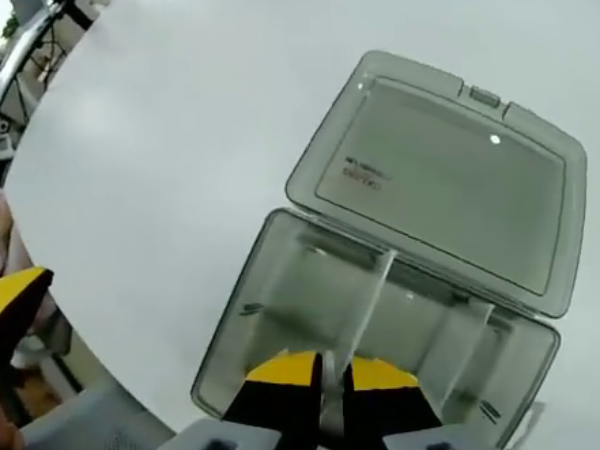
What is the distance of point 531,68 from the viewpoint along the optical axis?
15.8 centimetres

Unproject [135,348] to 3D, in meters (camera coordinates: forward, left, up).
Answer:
(0.192, 0.138, -0.099)

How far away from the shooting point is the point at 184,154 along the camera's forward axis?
21.3 centimetres

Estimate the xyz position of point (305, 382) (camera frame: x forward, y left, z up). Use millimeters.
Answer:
(82, -1, -50)

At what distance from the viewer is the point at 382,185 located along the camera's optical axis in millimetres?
141

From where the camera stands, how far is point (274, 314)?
0.169 metres

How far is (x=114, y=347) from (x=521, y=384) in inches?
11.61

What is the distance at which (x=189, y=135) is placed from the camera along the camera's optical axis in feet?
0.708

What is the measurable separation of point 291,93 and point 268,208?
90mm

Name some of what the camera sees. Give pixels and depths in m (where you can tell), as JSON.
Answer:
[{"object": "open plastic box", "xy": [248, 297], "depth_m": 0.141}, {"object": "clear divider", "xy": [372, 302]}]

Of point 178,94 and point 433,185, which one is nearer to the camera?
point 433,185

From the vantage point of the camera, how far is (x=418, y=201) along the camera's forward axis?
0.135 meters

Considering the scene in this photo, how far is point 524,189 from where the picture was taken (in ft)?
0.401

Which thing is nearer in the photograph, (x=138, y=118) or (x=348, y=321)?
(x=348, y=321)

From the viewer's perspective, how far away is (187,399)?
0.174 metres

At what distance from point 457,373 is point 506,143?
14.1 cm

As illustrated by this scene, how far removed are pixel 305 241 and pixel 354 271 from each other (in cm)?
3.4

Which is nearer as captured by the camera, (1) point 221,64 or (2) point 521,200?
(2) point 521,200
